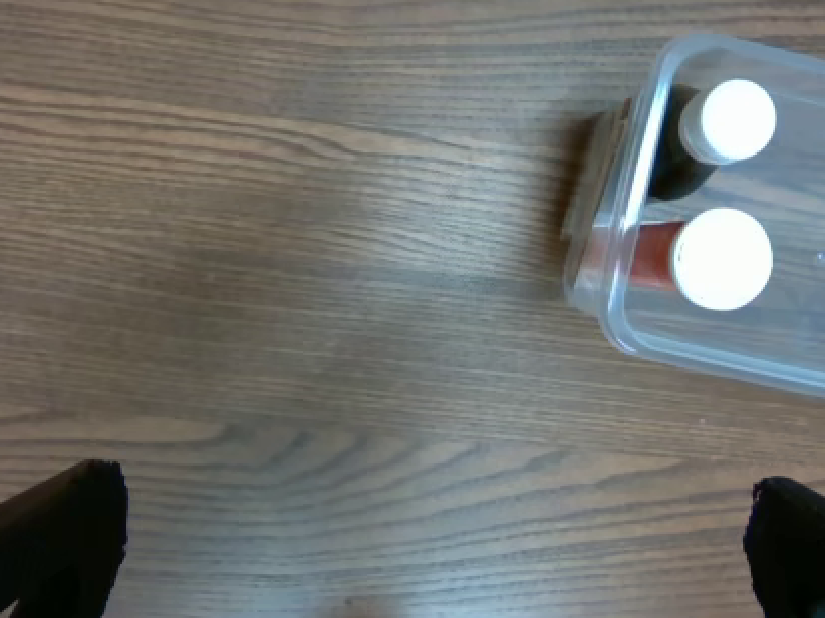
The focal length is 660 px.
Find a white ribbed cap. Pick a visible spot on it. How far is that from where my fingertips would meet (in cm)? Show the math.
Where the fingertips would meet: pixel (428, 499), depth ≈ 9.5 cm
White ribbed cap: pixel (727, 115), depth ≈ 23.8 cm
Ahead = object depth - fingertip depth = 23.8 - 9.5 = 14.3 cm
Right of the fingertips ≈ 10.8 cm
Down from the fingertips ≈ -9.0 cm
Total distance = √(ahead² + right² + down²) = √(14.3² + 10.8² + (-9.0)²) = 20.1 cm
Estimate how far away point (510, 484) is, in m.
0.357
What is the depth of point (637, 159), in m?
0.256
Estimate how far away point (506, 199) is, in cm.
35.0
